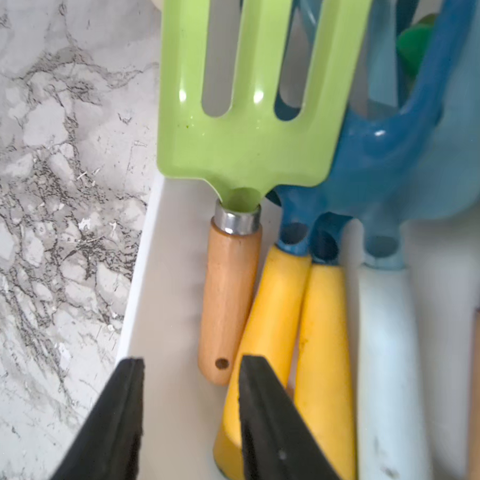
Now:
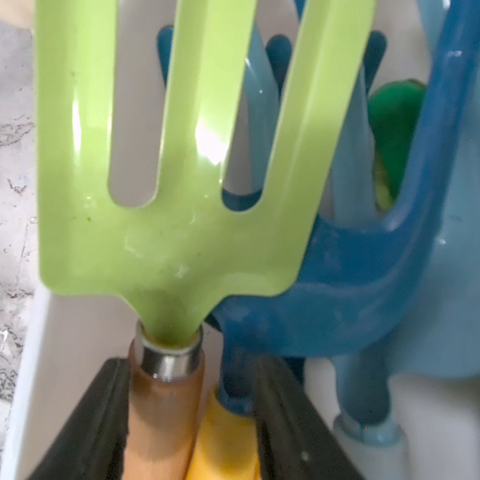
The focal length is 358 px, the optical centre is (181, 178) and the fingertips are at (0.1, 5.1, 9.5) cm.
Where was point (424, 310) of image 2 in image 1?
[425, 175]
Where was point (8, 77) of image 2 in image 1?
[119, 36]
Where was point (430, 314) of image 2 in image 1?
[429, 178]
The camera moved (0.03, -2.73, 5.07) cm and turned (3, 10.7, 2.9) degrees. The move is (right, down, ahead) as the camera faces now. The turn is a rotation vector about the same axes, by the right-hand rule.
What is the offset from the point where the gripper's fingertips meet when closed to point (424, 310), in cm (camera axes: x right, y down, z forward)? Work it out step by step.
Same point in image 1: (425, 175)
Lens distortion: small
Without the rotation = (425, 175) rotated by (-3, -10.7, -2.9) degrees = (337, 184)
Parallax in y = 184 - 310 = -126 px
Pixels from centre = 184 - 178 = 6 px
Depth = (focal length * move down - pixels from centre * move ahead) / parallax = (358 * (-2.73) - 6 * 5.07) / (-126) = (-977.34 - 30.42) / (-126) = -1007.76 / (-126) = 8.0 cm
Right of the camera ~ 5.5 cm
Down from the camera ~ 2.8 cm
From the fingertips = (right, down, depth) - fingertips = (5.5, 2.8, 8.0) - (0.1, 5.1, 9.5) = (5.4, -2.3, -1.5) cm
Is that point where the fingertips would close? no
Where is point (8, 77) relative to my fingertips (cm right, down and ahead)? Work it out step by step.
Same point in image 1: (119, 36)
Lens distortion: small
Without the rotation = (119, 36) rotated by (-3, -10.7, -2.9) degrees = (42, 56)
Parallax in x = 42 - 8 = 34 px
Pixels from centre = 42 - 181 = -139 px
Depth = (focal length * move right - pixels from centre * move ahead) / parallax = (358 * 0.03 - (-139) * 5.07) / 34 = (10.74 - (-704.73)) / 34 = 715.47 / 34 = 21.0 cm
Right of the camera ~ -10.3 cm
Down from the camera ~ -5.6 cm
From the fingertips = (right, down, depth) - fingertips = (-10.3, -5.6, 21.0) - (0.1, 5.1, 9.5) = (-10.4, -10.7, 11.5) cm
Is that point where the fingertips would close? no
